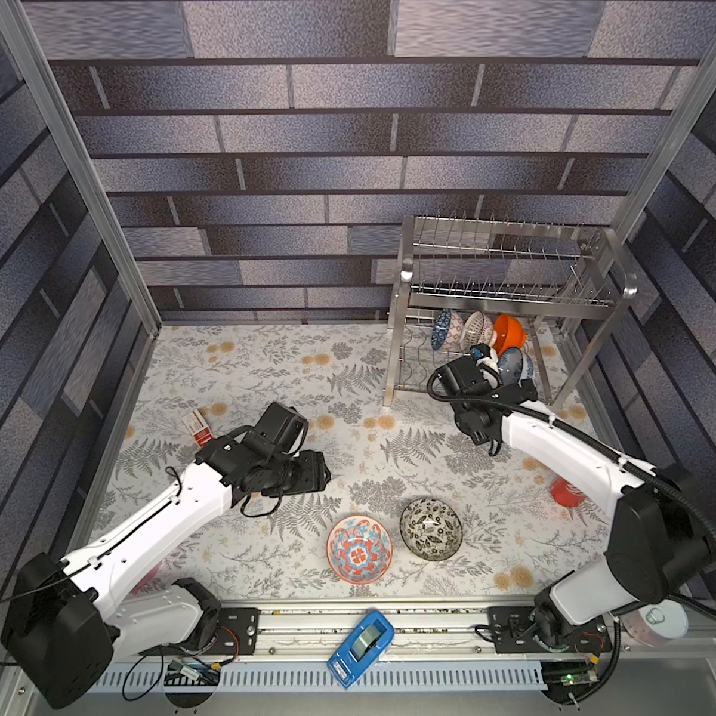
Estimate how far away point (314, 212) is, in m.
1.016
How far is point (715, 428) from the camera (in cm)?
77.9
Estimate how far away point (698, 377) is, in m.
0.815
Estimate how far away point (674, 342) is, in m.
0.874
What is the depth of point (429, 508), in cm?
86.2
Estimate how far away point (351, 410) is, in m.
1.055
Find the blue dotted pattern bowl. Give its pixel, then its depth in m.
(443, 320), 1.159 m
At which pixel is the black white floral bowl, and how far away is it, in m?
(430, 528), 0.863 m
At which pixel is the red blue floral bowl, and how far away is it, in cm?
(358, 549), 83.9 cm
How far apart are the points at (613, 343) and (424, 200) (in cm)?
58.8
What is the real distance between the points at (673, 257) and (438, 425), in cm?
59.1
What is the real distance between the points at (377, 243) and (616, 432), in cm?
75.3
